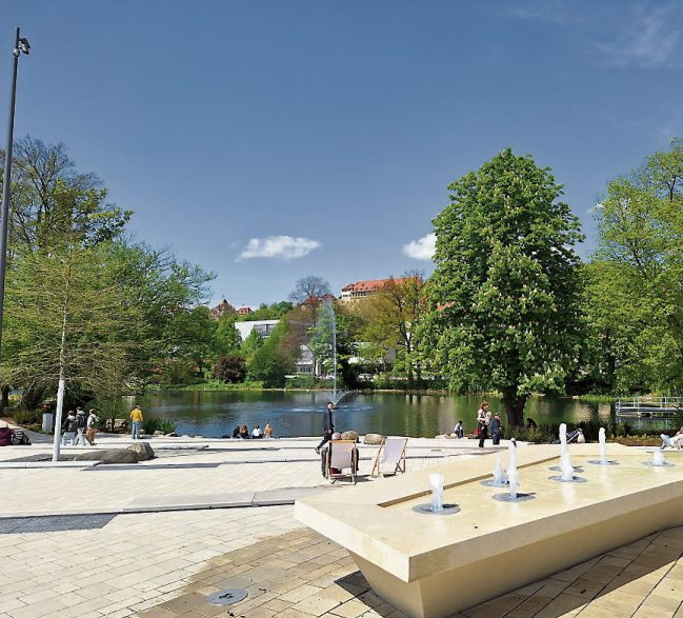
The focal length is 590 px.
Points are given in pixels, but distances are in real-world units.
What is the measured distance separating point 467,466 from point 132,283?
30.2 meters

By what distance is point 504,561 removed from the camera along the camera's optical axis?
18.0 ft

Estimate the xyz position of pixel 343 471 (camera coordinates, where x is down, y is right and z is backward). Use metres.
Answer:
(3.92, 0.05, -14.24)

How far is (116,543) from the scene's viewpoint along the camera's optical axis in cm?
812

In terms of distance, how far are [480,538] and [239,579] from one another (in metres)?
2.95

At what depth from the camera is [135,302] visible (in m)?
33.8

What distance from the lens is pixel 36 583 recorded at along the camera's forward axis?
21.4 feet

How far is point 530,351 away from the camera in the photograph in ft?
78.6

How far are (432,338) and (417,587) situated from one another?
22.5 metres

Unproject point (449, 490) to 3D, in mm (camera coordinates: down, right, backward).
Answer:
(2202, 1318, -7164)

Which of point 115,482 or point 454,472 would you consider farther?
point 115,482

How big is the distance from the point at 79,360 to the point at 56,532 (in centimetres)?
1072

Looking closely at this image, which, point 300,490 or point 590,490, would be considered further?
point 300,490

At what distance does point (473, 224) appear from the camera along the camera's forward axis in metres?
26.2

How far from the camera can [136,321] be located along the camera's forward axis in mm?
30297

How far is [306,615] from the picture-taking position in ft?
17.5

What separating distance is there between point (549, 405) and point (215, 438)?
33.1 m

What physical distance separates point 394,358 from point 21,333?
174ft

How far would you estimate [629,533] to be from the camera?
704 centimetres

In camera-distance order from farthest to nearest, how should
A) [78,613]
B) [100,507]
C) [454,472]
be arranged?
1. [100,507]
2. [454,472]
3. [78,613]

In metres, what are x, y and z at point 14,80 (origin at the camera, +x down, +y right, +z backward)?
(-6.03, -8.65, -15.56)

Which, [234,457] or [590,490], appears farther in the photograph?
[234,457]

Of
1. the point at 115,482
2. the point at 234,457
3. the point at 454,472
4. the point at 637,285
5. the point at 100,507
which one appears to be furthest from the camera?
the point at 637,285
